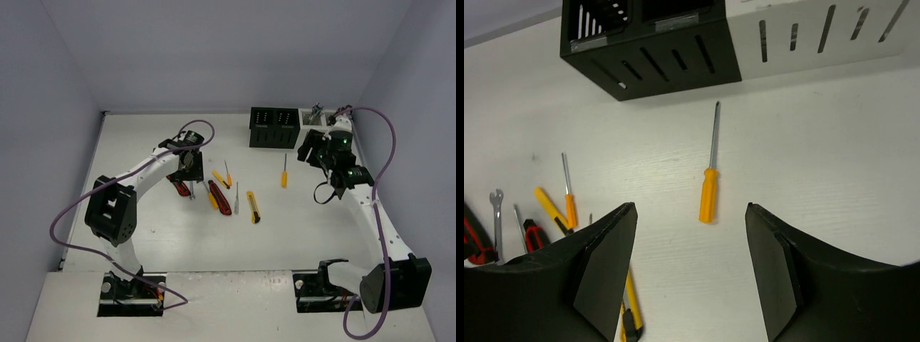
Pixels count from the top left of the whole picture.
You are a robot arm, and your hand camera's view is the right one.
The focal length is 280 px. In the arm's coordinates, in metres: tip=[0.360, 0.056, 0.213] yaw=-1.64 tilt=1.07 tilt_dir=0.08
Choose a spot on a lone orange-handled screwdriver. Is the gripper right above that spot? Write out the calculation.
Lone orange-handled screwdriver: at (710, 178)
Going straight down, the gripper lands at: (739, 219)
Error right in the picture: about -0.034 m
Error up in the picture: about 0.051 m
Picture right, in the arm's axes = (cos(yaw), sin(yaw)) = (cos(-1.64), sin(-1.64)) = (-0.069, -0.998)
Picture up, in the arm's axes = (-sin(yaw), cos(yaw)) = (0.998, -0.069)
Move = error right * picture right + error up * picture up = -0.034 * (-0.069, -0.998) + 0.051 * (0.998, -0.069) = (0.053, 0.030) m
Goal = tip + move = (0.360, 0.056) + (0.053, 0.030) = (0.413, 0.086) m
Distance to move = sqrt(0.053^2 + 0.030^2) = 0.061 m
Lined up (within 0.02 m)? 0.061 >= 0.02, so no
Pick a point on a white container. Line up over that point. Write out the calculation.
White container: at (820, 36)
Going straight down, the gripper lands at: (739, 219)
Error right in the picture: about 0.100 m
Error up in the picture: about 0.185 m
Picture right, in the arm's axes = (cos(yaw), sin(yaw)) = (cos(-1.64), sin(-1.64)) = (-0.069, -0.998)
Picture up, in the arm's axes = (-sin(yaw), cos(yaw)) = (0.998, -0.069)
Move = error right * picture right + error up * picture up = 0.100 * (-0.069, -0.998) + 0.185 * (0.998, -0.069) = (0.178, -0.113) m
Goal = tip + move = (0.360, 0.056) + (0.178, -0.113) = (0.538, -0.057) m
Distance to move = sqrt(0.178^2 + (-0.113)^2) = 0.211 m
Already lined up (within 0.02 m)? 0.211 >= 0.02, so no
